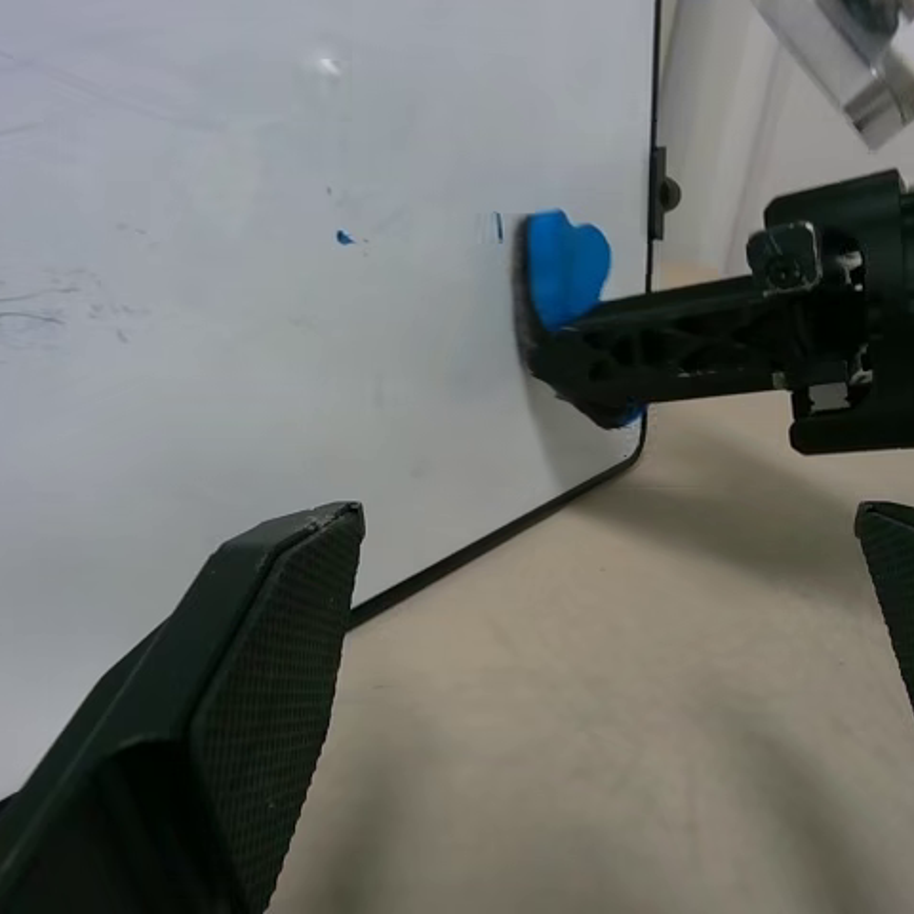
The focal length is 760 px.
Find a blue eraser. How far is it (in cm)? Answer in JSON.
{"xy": [566, 256], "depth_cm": 19.1}
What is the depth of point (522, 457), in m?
0.209
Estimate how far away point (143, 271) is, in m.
0.119
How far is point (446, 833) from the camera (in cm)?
13.4
